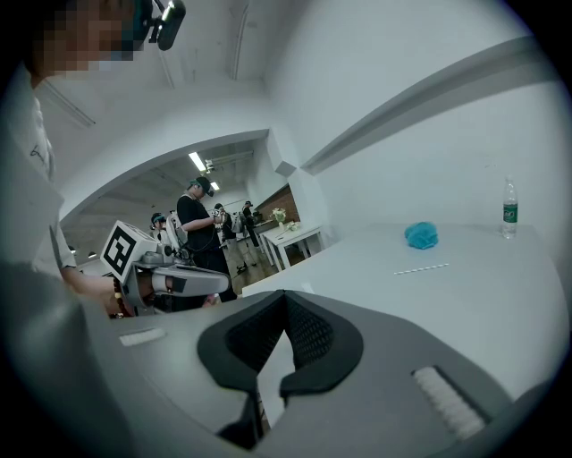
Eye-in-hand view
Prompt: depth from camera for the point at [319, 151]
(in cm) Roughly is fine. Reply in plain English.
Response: The distance from the camera to the point at [319, 151] is 119 cm.

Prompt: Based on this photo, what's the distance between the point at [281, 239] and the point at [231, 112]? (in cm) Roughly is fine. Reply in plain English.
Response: The distance separating the point at [281, 239] and the point at [231, 112] is roughly 175 cm.

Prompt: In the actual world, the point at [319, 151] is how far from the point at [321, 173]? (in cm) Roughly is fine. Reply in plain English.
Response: The distance of the point at [319, 151] from the point at [321, 173] is about 35 cm.

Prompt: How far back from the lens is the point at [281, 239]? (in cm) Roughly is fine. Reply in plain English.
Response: Seen from the camera, the point at [281, 239] lies at a depth of 141 cm.

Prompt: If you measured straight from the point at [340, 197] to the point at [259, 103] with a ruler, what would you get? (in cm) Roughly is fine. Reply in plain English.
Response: In the real scene, the point at [340, 197] and the point at [259, 103] are separated by 171 cm, point to point.

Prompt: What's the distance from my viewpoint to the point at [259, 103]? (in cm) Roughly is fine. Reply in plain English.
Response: From the viewpoint of this photo, the point at [259, 103] is 149 cm away.

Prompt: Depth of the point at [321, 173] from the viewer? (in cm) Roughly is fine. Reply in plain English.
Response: From the viewpoint of this photo, the point at [321, 173] is 152 cm away.

